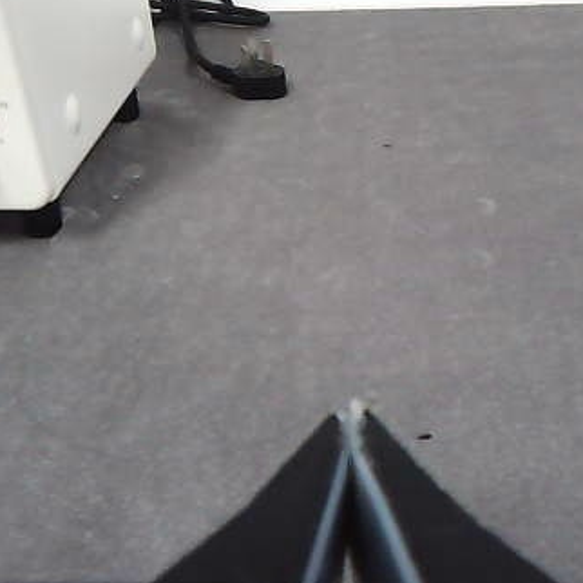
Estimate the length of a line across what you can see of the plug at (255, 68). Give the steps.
Actual size ≈ 3.3 cm
Endpoints: (236, 68), (283, 68)
Size in the image = 283 − 236 = 47 px
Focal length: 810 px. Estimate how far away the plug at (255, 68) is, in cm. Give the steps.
Distance = focal length × actual size ÷ size in the image = 810 × 3.3 ÷ 47 = 56.9 cm
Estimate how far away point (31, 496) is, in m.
0.27
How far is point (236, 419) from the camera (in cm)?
29.9
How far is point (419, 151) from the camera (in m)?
0.48
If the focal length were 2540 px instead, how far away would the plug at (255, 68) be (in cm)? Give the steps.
Distance = focal length × actual size ÷ size in the image = 2540 × 3.3 ÷ 47 = 178.3 cm
